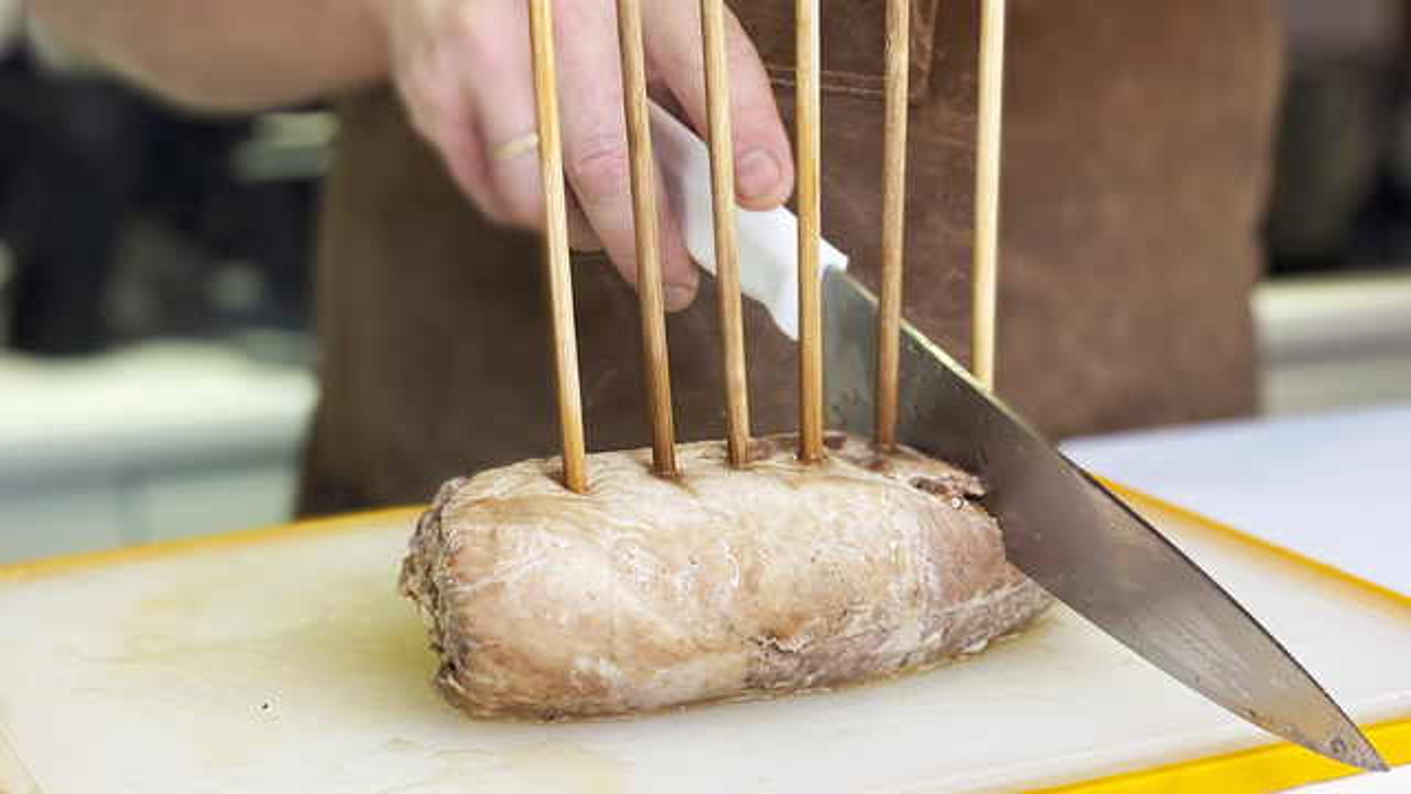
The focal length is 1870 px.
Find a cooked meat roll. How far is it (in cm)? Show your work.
Location: (706, 576)
Opposite edges: (406, 594), (1037, 585)
Span in pixels = √((1037 - 406)² + (594 - 585)²) = 631 px
True span ≈ 17.9 cm
Depth = focal length × true span / span in pixels = 1870 × 17.9 / 631 = 53.0 cm
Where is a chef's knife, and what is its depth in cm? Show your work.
Location: (1024, 479)
Opposite edges: (653, 142), (1381, 764)
Span in pixels = √((1381 - 653)² + (764 - 142)²) = 958 px
True span ≈ 28.0 cm
Depth = focal length × true span / span in pixels = 1870 × 28.0 / 958 = 54.7 cm
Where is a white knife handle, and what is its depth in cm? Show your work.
Location: (750, 226)
Opposite edges: (651, 104), (796, 338)
Span in pixels = √((796 - 651)² + (338 - 104)²) = 275 px
True span ≈ 8.5 cm
Depth = focal length × true span / span in pixels = 1870 × 8.5 / 275 = 57.8 cm
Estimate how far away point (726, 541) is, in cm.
52.9
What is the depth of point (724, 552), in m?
0.527
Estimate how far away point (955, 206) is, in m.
0.606
